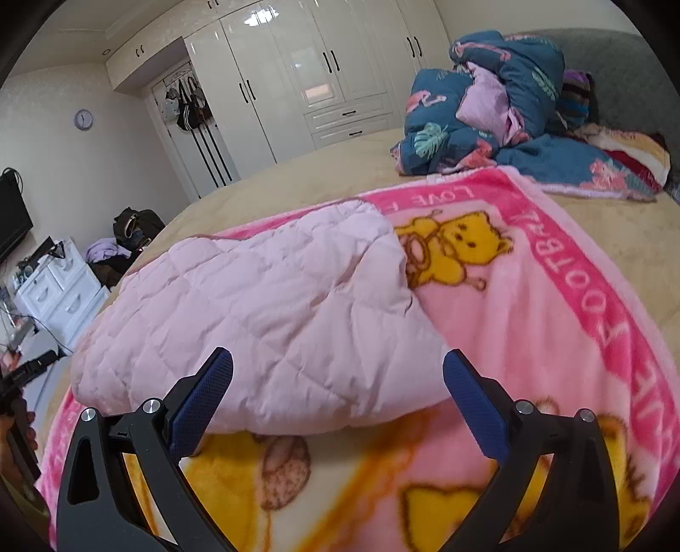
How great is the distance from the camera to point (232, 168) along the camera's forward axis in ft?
9.257

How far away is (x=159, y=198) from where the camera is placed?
237.1 centimetres

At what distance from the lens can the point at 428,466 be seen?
15.4 centimetres

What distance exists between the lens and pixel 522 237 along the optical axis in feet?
0.940

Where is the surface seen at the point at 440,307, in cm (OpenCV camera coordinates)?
(11.3, 3.1, 27.2)

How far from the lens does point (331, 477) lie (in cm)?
16.7

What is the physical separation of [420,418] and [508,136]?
29.35 inches

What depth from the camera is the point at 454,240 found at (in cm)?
34.5

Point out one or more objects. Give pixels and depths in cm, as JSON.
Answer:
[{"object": "crumpled blue flamingo-print quilt", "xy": [489, 105], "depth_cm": 51.7}, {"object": "blanket", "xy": [553, 330], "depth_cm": 18.9}]

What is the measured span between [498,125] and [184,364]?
832 mm

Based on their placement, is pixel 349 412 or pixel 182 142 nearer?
pixel 349 412

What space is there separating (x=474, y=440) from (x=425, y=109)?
2.545 feet

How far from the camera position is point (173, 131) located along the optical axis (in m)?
2.384

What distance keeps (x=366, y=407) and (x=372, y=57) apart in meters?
2.604

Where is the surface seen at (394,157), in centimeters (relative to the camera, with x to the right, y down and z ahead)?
(20.2, -43.5, 84.5)

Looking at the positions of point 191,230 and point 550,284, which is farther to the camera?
point 191,230

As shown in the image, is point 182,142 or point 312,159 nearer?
point 312,159

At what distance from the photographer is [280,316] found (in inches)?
7.39
